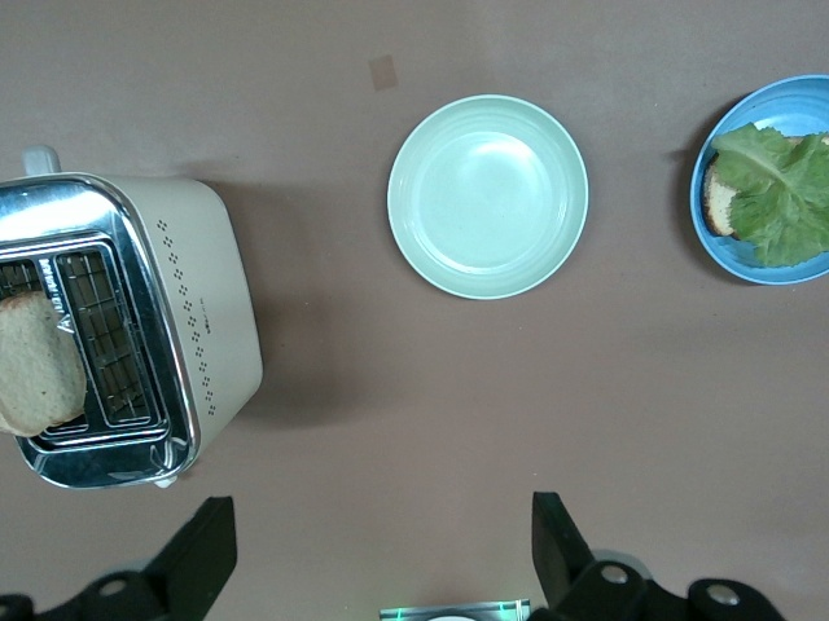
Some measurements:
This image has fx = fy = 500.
<question>If you flipped this picture across its horizontal axis, on which side of the slice @ (42, 365) would the lettuce @ (779, 175) be: right or left?
Options: left | right</question>
<answer>right</answer>
<question>Which side edge, left or right, would the blue plate @ (793, 106) leave the frame through if it took the shortest horizontal path out?
Options: left | right</question>
<answer>right</answer>
<question>From which side of the photo should a sideways-moving cover start so that the lettuce @ (779, 175) stays visible longer than the slice @ (42, 365), right or left?
Options: right | left</question>
<answer>left</answer>
<question>With the camera held level facing south, which way from centre lies the blue plate @ (793, 106), west or east?
Options: west | east</question>
<answer>west</answer>
<question>Should a planner that only sees the left half of the picture be able to grasp the toaster @ (134, 259)?
Options: no | yes</question>
<answer>yes</answer>
<question>Compared with the lettuce @ (779, 175), does the slice @ (42, 365) have more room between it and the photo's top edge?
Options: yes | no</question>
<answer>yes</answer>
